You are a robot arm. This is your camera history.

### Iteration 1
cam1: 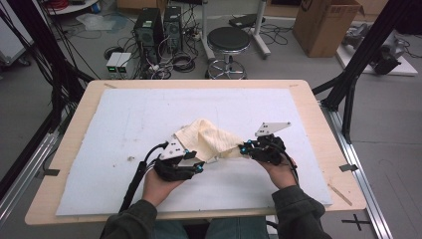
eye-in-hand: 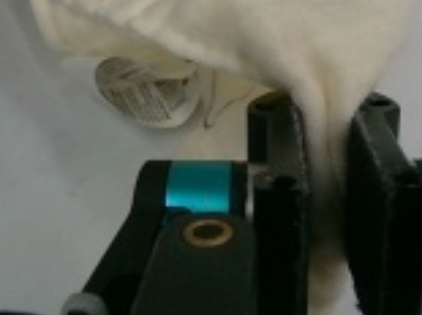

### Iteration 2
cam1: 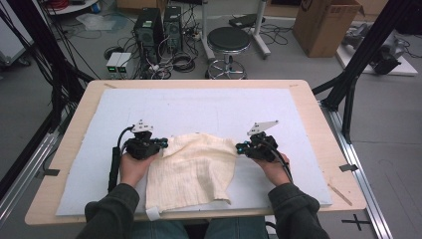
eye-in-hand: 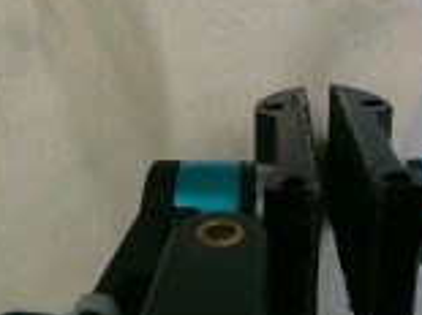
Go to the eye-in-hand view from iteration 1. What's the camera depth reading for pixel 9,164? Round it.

approx. 19 centimetres

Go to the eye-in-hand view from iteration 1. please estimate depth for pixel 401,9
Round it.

approx. 14 centimetres

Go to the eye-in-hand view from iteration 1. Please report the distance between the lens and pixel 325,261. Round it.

approx. 10 centimetres

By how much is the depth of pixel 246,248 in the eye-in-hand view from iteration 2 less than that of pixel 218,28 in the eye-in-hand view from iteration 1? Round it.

6 centimetres

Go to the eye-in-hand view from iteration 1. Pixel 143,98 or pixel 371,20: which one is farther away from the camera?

pixel 143,98

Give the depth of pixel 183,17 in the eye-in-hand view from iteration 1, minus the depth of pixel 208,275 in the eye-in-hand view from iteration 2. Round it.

7 centimetres

